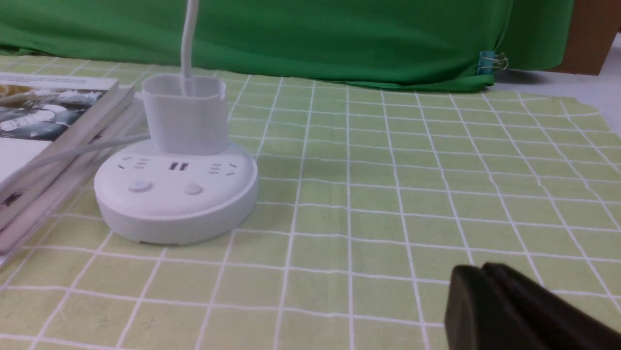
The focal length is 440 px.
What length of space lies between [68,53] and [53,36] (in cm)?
3.3

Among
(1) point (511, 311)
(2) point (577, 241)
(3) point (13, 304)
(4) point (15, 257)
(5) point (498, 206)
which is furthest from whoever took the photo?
(5) point (498, 206)

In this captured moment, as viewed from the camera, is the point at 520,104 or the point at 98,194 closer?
the point at 98,194

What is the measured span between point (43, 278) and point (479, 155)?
422mm

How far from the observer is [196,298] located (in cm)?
30.2

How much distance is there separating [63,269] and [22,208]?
80 millimetres

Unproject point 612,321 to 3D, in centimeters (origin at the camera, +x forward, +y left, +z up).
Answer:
(30.9, -21.3, -9.9)

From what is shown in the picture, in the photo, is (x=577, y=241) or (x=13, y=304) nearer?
(x=13, y=304)

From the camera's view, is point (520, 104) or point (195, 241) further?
point (520, 104)

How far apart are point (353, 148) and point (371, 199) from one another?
90mm

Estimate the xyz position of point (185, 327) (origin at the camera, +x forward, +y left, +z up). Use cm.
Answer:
(28.2, 8.0, -9.4)

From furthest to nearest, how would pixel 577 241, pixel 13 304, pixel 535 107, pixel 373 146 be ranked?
pixel 535 107 > pixel 373 146 > pixel 577 241 > pixel 13 304

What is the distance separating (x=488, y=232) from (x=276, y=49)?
0.389 metres

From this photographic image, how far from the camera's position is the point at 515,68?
64.4 centimetres

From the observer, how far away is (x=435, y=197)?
1.363 feet

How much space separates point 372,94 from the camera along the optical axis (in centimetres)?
60.0

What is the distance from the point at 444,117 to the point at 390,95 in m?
0.084

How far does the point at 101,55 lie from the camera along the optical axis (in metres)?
0.640

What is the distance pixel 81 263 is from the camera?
32.0 cm

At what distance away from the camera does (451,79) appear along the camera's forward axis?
2.047 ft

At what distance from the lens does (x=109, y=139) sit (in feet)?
1.495

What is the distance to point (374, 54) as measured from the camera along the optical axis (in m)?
0.615

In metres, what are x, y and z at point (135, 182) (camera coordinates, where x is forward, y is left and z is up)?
(0.353, 0.140, -0.002)
